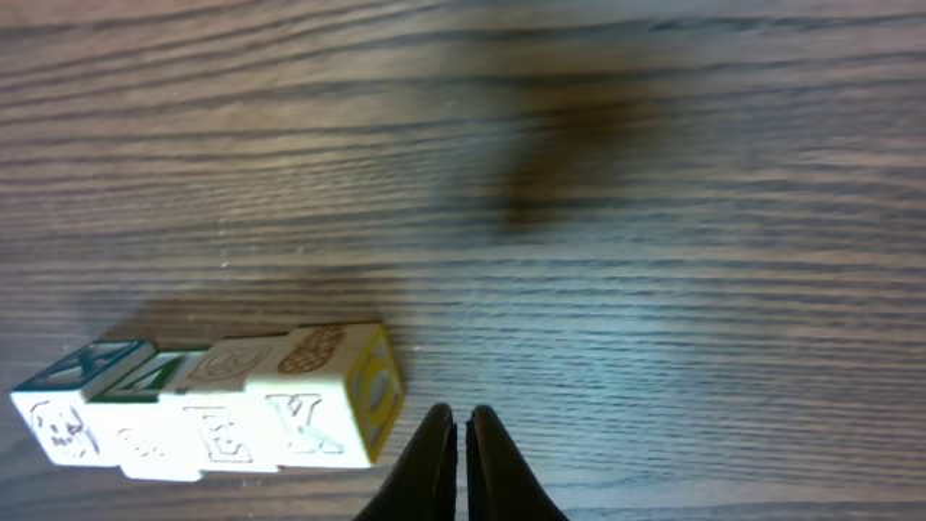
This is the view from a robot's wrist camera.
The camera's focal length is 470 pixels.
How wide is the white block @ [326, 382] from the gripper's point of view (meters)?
Width-wise, the white block @ [326, 382] comes in at 0.043 meters.

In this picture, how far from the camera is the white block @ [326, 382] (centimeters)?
Measured from the camera, the white block @ [326, 382] is 11.8 centimeters away.

